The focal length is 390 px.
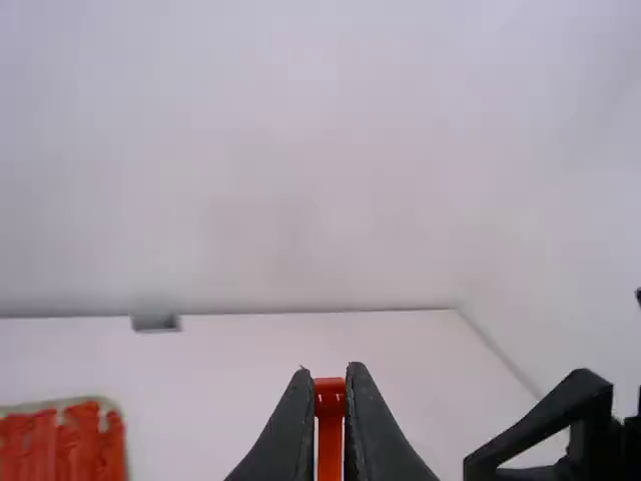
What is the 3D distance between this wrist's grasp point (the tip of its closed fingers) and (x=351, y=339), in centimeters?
66.5

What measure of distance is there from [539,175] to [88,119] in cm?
88.2

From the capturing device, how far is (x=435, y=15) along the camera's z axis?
19.96 inches

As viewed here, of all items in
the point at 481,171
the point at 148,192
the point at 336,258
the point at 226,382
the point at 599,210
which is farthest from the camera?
the point at 599,210

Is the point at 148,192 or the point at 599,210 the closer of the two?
the point at 148,192

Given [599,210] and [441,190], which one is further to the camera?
[599,210]

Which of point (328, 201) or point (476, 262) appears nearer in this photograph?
point (328, 201)

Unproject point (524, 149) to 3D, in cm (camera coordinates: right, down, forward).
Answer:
(40.0, -19.4, 79.6)

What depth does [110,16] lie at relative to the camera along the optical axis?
0.341 metres

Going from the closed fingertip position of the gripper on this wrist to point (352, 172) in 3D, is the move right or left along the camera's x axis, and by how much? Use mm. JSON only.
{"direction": "right", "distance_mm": 35}

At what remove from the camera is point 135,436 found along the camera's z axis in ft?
1.341

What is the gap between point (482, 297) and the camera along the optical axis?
104.7cm

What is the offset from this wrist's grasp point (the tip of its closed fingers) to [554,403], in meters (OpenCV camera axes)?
(0.108, 0.042, 0.091)

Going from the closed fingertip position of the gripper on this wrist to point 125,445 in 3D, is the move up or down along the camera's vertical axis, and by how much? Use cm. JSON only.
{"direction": "down", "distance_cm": 16.7}

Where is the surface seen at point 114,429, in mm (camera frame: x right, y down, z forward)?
(-219, 188, 394)

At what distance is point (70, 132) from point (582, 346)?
1001 millimetres

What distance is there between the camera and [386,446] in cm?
5.9

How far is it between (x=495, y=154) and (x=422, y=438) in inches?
20.97

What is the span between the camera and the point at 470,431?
2.278 ft

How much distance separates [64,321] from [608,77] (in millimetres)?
1039

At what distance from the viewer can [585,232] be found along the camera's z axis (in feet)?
2.862

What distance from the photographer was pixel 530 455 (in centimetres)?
72.0

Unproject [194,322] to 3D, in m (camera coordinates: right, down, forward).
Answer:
(-0.200, 0.116, 0.581)

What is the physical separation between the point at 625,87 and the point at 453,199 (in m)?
0.469

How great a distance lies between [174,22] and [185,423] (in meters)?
0.425

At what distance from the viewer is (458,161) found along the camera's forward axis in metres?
0.714

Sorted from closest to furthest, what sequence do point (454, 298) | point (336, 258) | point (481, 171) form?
point (336, 258), point (481, 171), point (454, 298)
